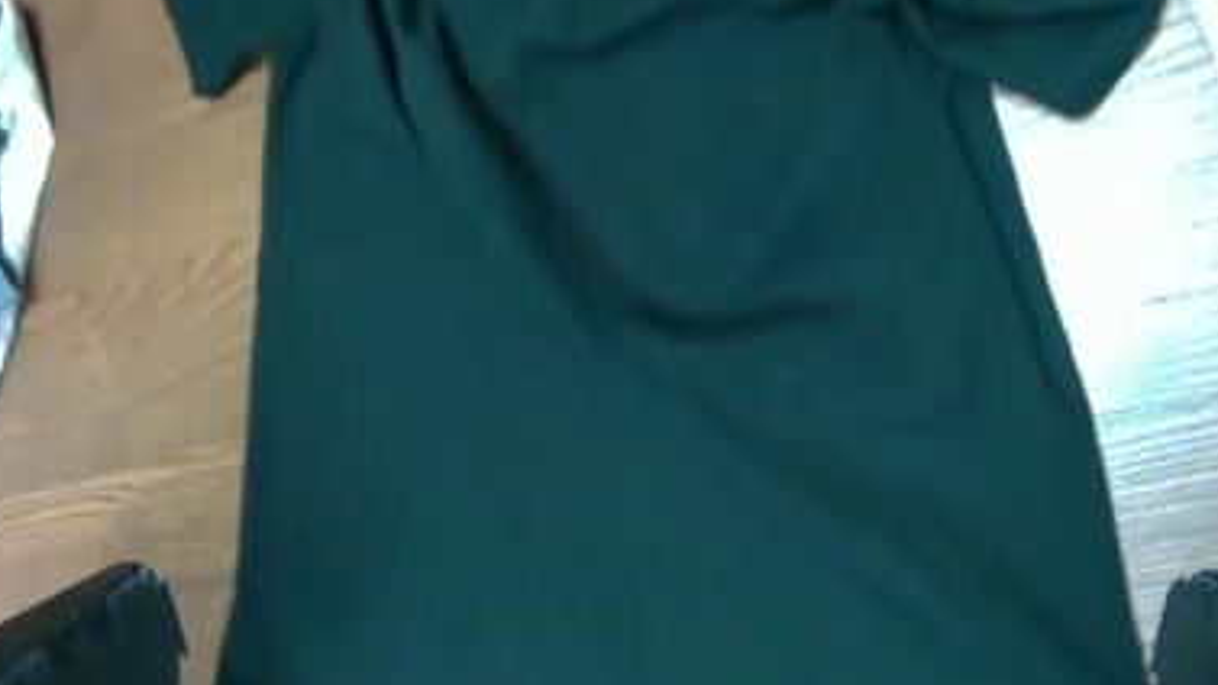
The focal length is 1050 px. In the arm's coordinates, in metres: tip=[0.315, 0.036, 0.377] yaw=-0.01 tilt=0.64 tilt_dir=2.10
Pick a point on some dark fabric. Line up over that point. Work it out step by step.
Dark fabric: pixel (680, 518)
Going straight down, the gripper lands at: (990, 413)
Error right in the picture ≈ -0.145 m
Error up in the picture ≈ -0.053 m
Picture right, in the arm's axes = (cos(yaw), sin(yaw)) = (cos(-0.01), sin(-0.01)) = (1.000, -0.010)
Picture up, in the arm's axes = (-sin(yaw), cos(yaw)) = (0.010, 1.000)
Move = error right * picture right + error up * picture up = -0.145 * (1.000, -0.010) + (-0.053) * (0.010, 1.000) = (-0.146, -0.052) m
Goal = tip + move = (0.315, 0.036) + (-0.146, -0.052) = (0.169, -0.016) m
Length of the move = sqrt((-0.146)^2 + (-0.052)^2) = 0.155 m
Lined up before moving (within 0.02 m)? 0.155 >= 0.02, so no
